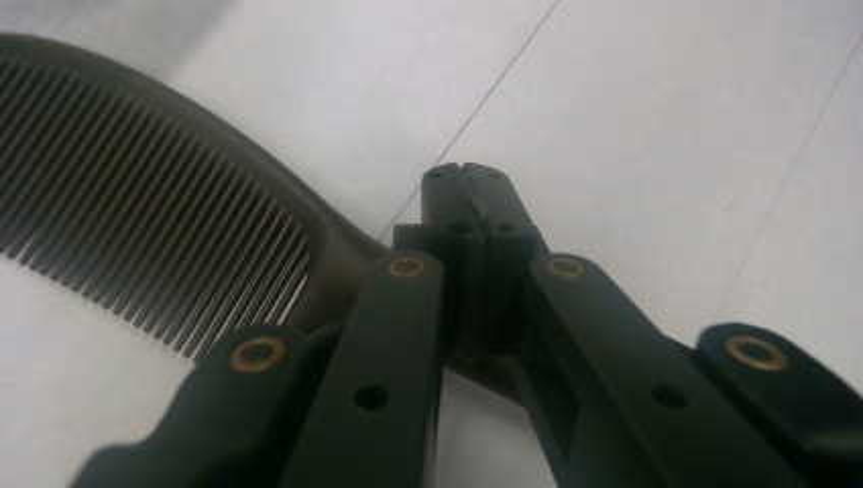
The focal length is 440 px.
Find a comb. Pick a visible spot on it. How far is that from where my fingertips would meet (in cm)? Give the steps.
Where the fingertips would meet: pixel (451, 225), depth ≈ 10.8 cm
Comb: pixel (157, 214), depth ≈ 10.5 cm
Ahead = object depth − fingertip depth = 10.5 − 10.8 = -0.3 cm
Right of the fingertips ≈ -7.0 cm
Down from the fingertips ≈ -0.2 cm
Total distance = √(ahead² + right² + down²) = √((-0.3)² + (-7.0)² + (-0.2)²) = 7.0 cm
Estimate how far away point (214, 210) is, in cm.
10.5
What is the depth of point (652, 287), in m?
0.126
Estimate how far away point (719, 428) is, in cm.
4.7
